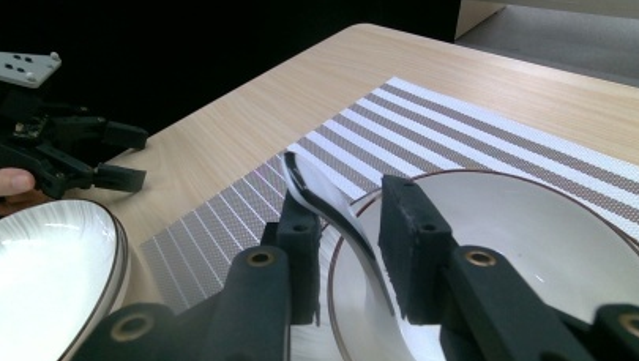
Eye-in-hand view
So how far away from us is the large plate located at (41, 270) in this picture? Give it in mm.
Roughly 269 millimetres from the viewpoint.
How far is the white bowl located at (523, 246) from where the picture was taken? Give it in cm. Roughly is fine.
The depth is 15 centimetres.
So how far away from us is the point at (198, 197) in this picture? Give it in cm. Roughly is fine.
I'd estimate 31 centimetres.
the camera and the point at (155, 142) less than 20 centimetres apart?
No.
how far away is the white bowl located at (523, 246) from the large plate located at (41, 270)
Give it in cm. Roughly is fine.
That's roughly 33 centimetres.
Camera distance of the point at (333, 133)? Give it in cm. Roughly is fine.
Roughly 33 centimetres from the viewpoint.
